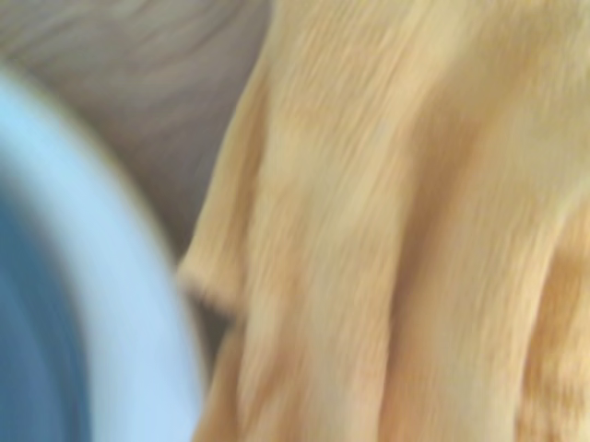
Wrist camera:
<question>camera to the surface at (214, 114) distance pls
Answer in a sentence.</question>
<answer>It's roughly 0.190 m from the lens.</answer>
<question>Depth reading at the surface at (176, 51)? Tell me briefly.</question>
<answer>0.190 m from the camera.</answer>
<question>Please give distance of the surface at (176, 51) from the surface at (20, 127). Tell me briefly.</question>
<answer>Estimated: 0.056 m.</answer>
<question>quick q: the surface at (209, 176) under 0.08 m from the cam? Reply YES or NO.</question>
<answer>NO.</answer>
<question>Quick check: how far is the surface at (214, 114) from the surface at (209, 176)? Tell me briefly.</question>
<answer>Roughly 0.021 m in a straight line.</answer>
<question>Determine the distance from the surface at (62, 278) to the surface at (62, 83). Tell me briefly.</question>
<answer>Somewhere around 0.066 m.</answer>
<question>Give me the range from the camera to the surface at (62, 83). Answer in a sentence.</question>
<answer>The depth is 0.189 m.</answer>
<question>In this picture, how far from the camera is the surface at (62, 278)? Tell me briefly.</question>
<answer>Around 0.182 m.</answer>
